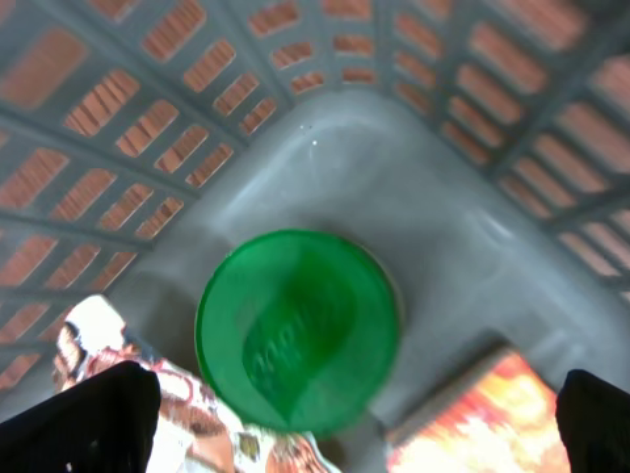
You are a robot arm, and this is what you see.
Please determine how far apart the spot at pixel (528, 418) and the spot at pixel (332, 197) are. In inches, please. A rough figure will do. Use a full sentence.
Answer:
The direct distance between the spot at pixel (528, 418) and the spot at pixel (332, 197) works out to 5 inches.
Depth reading at the spot at pixel (24, 74), in inches? A rough figure will do. Use a full sentence.
Answer:
Seen from the camera, the spot at pixel (24, 74) lies at a depth of 5 inches.
The spot at pixel (528, 418) is how far from the camera, in inches? A rough figure will do. Use a full sentence.
Answer:
The camera's distance to the spot at pixel (528, 418) comes out to 7 inches.
distance camera the spot at pixel (26, 189)
In inches, please. A rough figure will do. Use a full sentence.
Answer:
From the lens, the spot at pixel (26, 189) is about 6 inches away.
